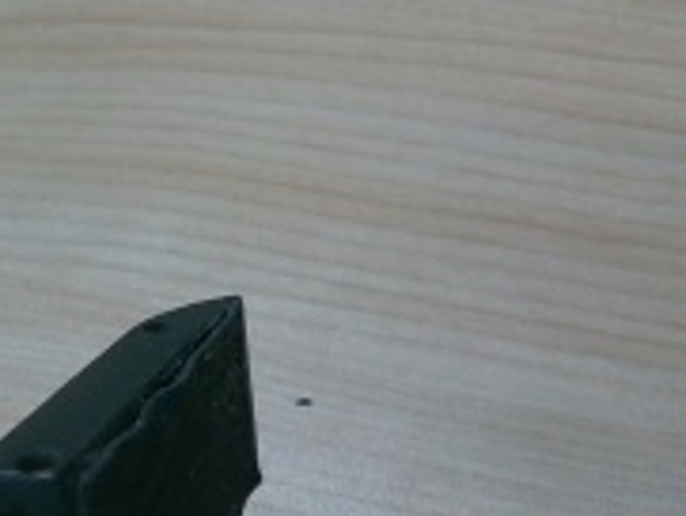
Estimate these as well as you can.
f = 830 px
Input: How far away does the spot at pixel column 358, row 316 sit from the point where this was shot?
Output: Approximately 6.1 in
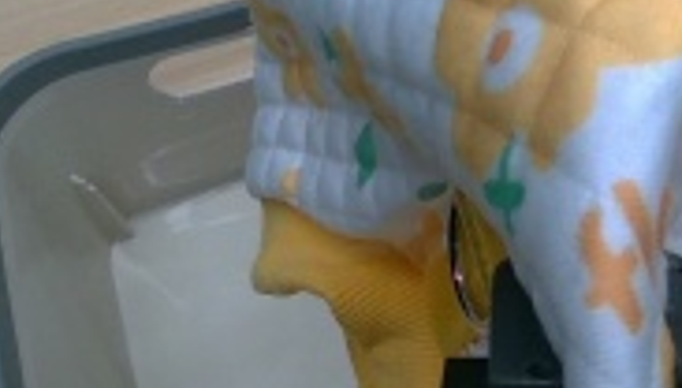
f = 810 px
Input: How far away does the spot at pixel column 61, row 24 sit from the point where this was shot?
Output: Approximately 16.9 in
